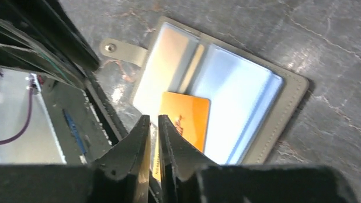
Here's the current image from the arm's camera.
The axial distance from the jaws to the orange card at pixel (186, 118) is 41 mm.
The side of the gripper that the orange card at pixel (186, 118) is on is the right.
